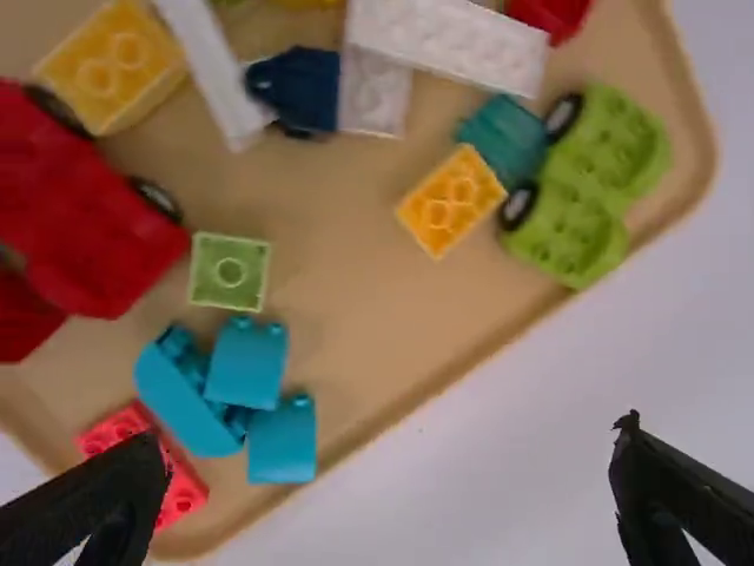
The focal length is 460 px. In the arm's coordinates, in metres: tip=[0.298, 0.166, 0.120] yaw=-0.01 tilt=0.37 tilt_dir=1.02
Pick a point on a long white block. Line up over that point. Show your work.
Long white block: pixel (450, 40)
Going straight down, the gripper lands at: (333, 314)
Gap right in the picture ≈ 0.053 m
Gap up in the picture ≈ 0.127 m
Picture right, in the arm's axes = (cos(yaw), sin(yaw)) = (cos(-0.01), sin(-0.01)) = (1.000, -0.010)
Picture up, in the arm's axes = (-sin(yaw), cos(yaw)) = (0.010, 1.000)
Move = gap right × picture right + gap up × picture up = 0.053 × (1.000, -0.010) + 0.127 × (0.010, 1.000) = (0.054, 0.126) m
New position = tip + move = (0.298, 0.166) + (0.054, 0.126) = (0.352, 0.292) m
Length of the move = √(0.054² + 0.126²) = 0.137 m
Lined up before moving (within 0.02 m)? 0.137 ≥ 0.02, so no
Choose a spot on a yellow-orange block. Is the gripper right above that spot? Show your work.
Yellow-orange block: pixel (450, 201)
Going straight down, the gripper lands at: (333, 314)
Gap right in the picture ≈ 0.055 m
Gap up in the picture ≈ 0.057 m
Picture right, in the arm's axes = (cos(yaw), sin(yaw)) = (cos(-0.01), sin(-0.01)) = (1.000, -0.010)
Picture up, in the arm's axes = (-sin(yaw), cos(yaw)) = (0.010, 1.000)
Move = gap right × picture right + gap up × picture up = 0.055 × (1.000, -0.010) + 0.057 × (0.010, 1.000) = (0.056, 0.056) m
New position = tip + move = (0.298, 0.166) + (0.056, 0.056) = (0.354, 0.222) m
Length of the move = √(0.056² + 0.056²) = 0.079 m
Lined up (within 0.02 m)? 0.079 ≥ 0.02, so no
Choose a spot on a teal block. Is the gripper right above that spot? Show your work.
Teal block: pixel (501, 140)
Going straight down, the gripper lands at: (333, 314)
Gap right in the picture ≈ 0.082 m
Gap up in the picture ≈ 0.086 m
Picture right, in the arm's axes = (cos(yaw), sin(yaw)) = (cos(-0.01), sin(-0.01)) = (1.000, -0.010)
Picture up, in the arm's axes = (-sin(yaw), cos(yaw)) = (0.010, 1.000)
Move = gap right × picture right + gap up × picture up = 0.082 × (1.000, -0.010) + 0.086 × (0.010, 1.000) = (0.083, 0.085) m
New position = tip + move = (0.298, 0.166) + (0.083, 0.085) = (0.381, 0.251) m
Length of the move = √(0.083² + 0.085²) = 0.119 m
Lined up (within 0.02 m)? 0.119 ≥ 0.02, so no
